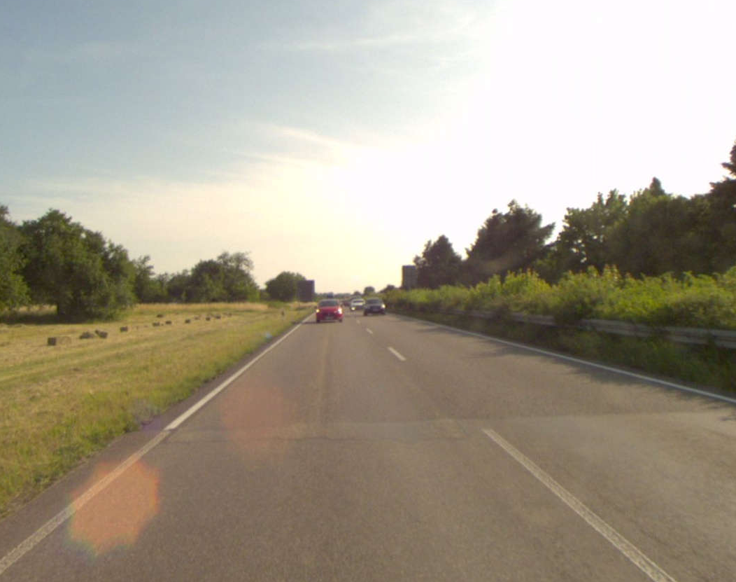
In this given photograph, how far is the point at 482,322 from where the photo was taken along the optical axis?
26299 mm

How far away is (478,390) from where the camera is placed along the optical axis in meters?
10.8

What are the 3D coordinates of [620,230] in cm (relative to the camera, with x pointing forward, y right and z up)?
(5481, 2079, 499)

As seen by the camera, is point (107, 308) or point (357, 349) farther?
point (107, 308)

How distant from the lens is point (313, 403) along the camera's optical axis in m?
9.81

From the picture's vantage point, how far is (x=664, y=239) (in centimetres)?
4808

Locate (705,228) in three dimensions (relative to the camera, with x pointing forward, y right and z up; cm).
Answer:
(4585, 2313, 423)

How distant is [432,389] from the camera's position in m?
11.0

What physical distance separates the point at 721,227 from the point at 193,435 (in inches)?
1823

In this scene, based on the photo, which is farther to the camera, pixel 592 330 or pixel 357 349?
pixel 357 349

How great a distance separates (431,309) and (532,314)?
21.0 m

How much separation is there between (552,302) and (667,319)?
289 inches

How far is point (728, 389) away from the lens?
9.97 metres

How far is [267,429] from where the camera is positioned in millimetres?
8089

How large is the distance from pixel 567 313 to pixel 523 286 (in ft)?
31.7

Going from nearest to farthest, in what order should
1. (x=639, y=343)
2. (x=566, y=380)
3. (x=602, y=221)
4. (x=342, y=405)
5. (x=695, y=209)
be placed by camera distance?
1. (x=342, y=405)
2. (x=566, y=380)
3. (x=639, y=343)
4. (x=695, y=209)
5. (x=602, y=221)

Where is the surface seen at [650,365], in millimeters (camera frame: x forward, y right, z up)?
(12203, 5182, -1407)

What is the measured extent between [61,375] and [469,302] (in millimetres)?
18907

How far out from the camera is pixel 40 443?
7413mm

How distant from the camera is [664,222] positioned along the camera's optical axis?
48226 mm

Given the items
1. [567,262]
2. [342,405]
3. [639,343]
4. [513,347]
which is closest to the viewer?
[342,405]

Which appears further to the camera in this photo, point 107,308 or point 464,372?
point 107,308

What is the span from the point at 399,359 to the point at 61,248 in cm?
4897
